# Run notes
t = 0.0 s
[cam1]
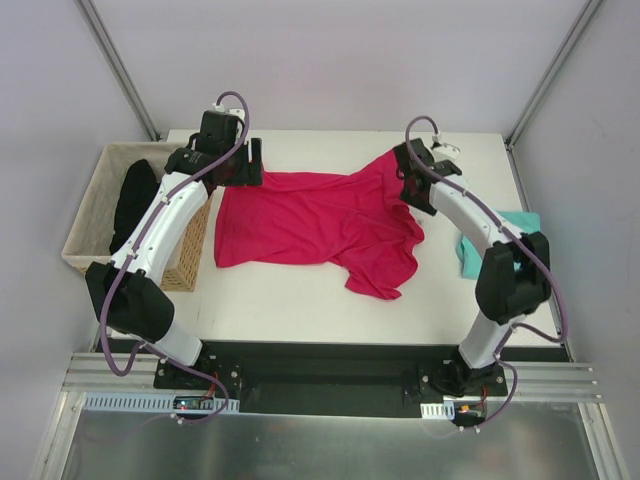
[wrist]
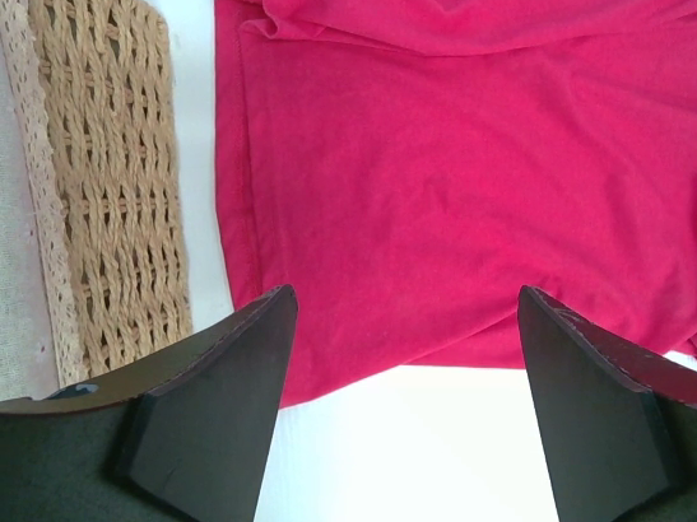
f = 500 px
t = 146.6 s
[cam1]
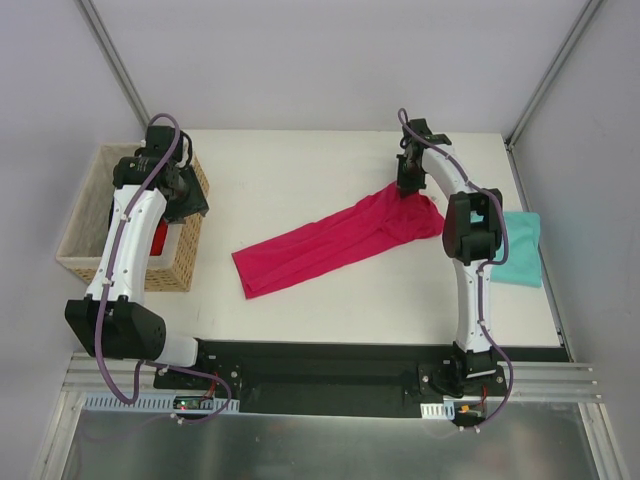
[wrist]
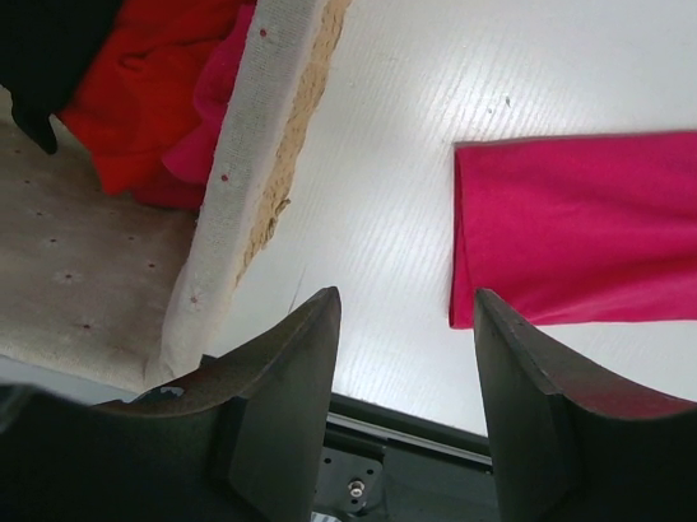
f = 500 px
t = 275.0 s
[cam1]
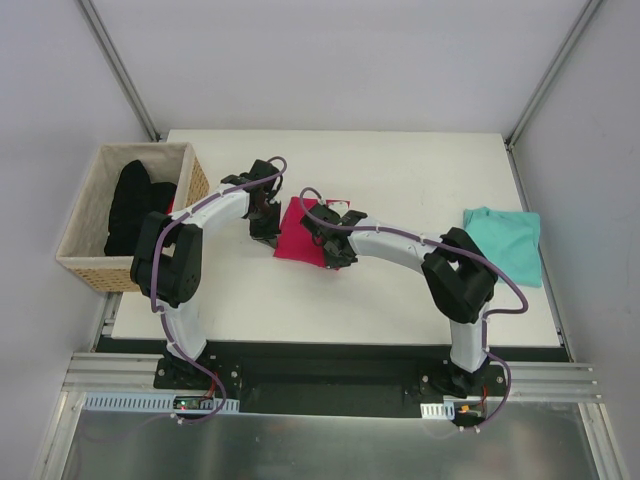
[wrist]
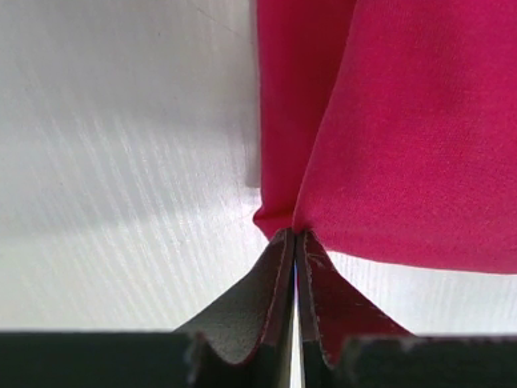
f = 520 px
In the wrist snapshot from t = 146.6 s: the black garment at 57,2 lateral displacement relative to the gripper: Left 161 millimetres.
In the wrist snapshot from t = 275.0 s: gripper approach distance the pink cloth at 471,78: 11 millimetres.
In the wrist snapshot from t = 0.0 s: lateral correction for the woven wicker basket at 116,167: Left 161 millimetres.
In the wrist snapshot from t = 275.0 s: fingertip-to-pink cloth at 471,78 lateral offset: Right 40 millimetres.
